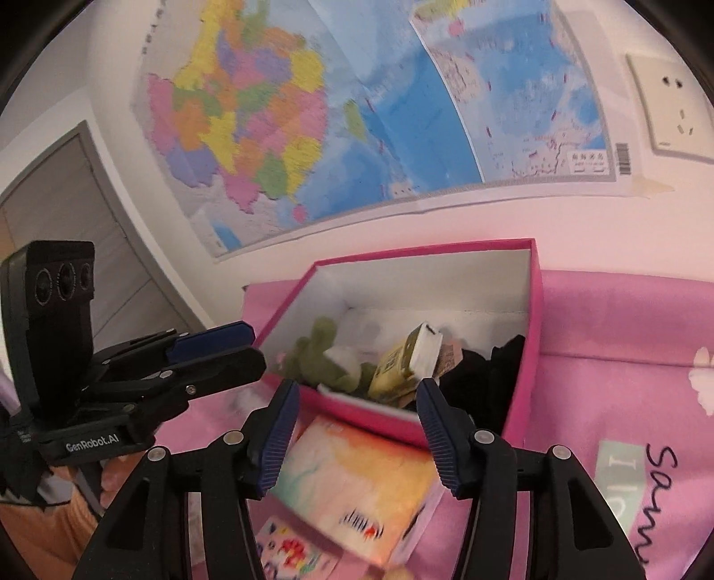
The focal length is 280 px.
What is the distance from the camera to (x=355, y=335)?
376 mm

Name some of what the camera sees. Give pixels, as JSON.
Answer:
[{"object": "pink cloth", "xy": [625, 321]}]

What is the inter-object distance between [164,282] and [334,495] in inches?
58.00

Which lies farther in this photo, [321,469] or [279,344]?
[279,344]

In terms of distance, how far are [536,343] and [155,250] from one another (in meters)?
1.578

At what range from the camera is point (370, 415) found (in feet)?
0.556

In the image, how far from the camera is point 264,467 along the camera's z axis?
0.070 metres

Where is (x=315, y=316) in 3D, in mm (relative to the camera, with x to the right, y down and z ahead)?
(-60, 4, 378)

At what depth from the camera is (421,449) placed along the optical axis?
171mm

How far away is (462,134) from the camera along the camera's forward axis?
0.196 m

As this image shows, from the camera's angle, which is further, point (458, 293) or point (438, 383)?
point (458, 293)

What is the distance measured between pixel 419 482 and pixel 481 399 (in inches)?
2.78

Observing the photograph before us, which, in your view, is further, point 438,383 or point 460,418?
point 438,383

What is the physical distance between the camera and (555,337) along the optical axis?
221 mm

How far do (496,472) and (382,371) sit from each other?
0.189 metres

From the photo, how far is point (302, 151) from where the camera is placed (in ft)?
0.997

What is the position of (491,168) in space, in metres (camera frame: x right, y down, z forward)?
(0.120, -0.131, 0.205)

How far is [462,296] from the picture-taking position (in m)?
0.287
